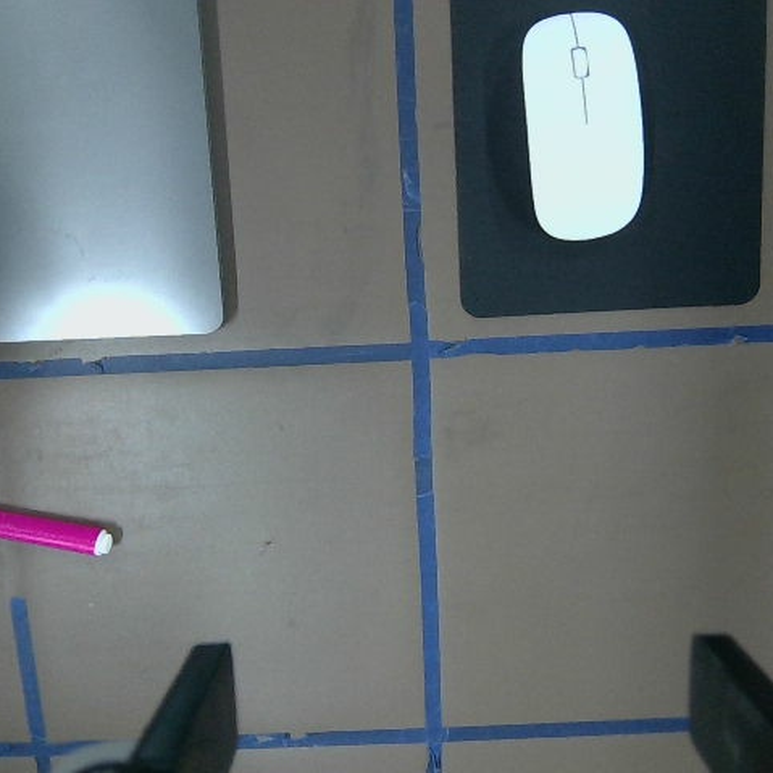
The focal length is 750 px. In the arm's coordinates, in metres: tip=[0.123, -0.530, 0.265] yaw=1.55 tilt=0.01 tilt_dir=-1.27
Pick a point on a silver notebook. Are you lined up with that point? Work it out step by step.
Silver notebook: pixel (49, 196)
Where the gripper would land: (427, 432)
Error right in the image ≈ -0.200 m
Error up in the image ≈ 0.136 m
Image right, in the arm's axes = (cos(yaw), sin(yaw)) = (cos(1.55), sin(1.55)) = (0.021, 1.000)
Image up, in the arm's axes = (-sin(yaw), cos(yaw)) = (-1.000, 0.021)
Move = error right × image right + error up × image up = -0.200 × (0.021, 1.000) + 0.136 × (-1.000, 0.021) = (-0.140, -0.197) m
Goal = tip + move = (0.123, -0.530) + (-0.140, -0.197) = (-0.017, -0.727) m
Distance to move = √((-0.140)² + (-0.197)²) = 0.242 m
Lined up (within 0.02 m)? 0.242 ≥ 0.02, so no
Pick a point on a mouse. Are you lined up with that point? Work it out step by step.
Mouse: pixel (583, 104)
Where the gripper would land: (427, 432)
Error right in the image ≈ 0.079 m
Error up in the image ≈ 0.171 m
Image right, in the arm's axes = (cos(yaw), sin(yaw)) = (cos(1.55), sin(1.55)) = (0.021, 1.000)
Image up, in the arm's axes = (-sin(yaw), cos(yaw)) = (-1.000, 0.021)
Move = error right × image right + error up × image up = 0.079 × (0.021, 1.000) + 0.171 × (-1.000, 0.021) = (-0.169, 0.083) m
Goal = tip + move = (0.123, -0.530) + (-0.169, 0.083) = (-0.046, -0.447) m
Distance to move = √((-0.169)² + 0.083²) = 0.188 m
Lined up (within 0.02 m)? 0.188 ≥ 0.02, so no
